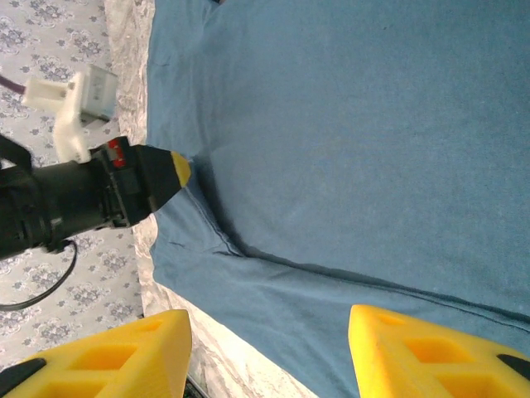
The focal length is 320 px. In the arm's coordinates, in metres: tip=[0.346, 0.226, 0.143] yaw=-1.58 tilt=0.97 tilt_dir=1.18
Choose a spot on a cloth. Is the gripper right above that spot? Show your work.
Cloth: pixel (354, 134)
Where the gripper would land: (462, 245)
Error right in the picture ≈ -0.069 m
Error up in the picture ≈ 0.061 m
Picture right, in the arm's axes = (cos(yaw), sin(yaw)) = (cos(-1.58), sin(-1.58)) = (-0.009, -1.000)
Picture up, in the arm's axes = (-sin(yaw), cos(yaw)) = (1.000, -0.009)
Move = error right × picture right + error up × picture up = -0.069 × (-0.009, -1.000) + 0.061 × (1.000, -0.009) = (0.062, 0.068) m
Goal = tip + move = (0.346, 0.226) + (0.062, 0.068) = (0.408, 0.294) m
Distance to move = √(0.062² + 0.068²) = 0.092 m
Lined up (within 0.02 m)? 0.092 ≥ 0.02, so no
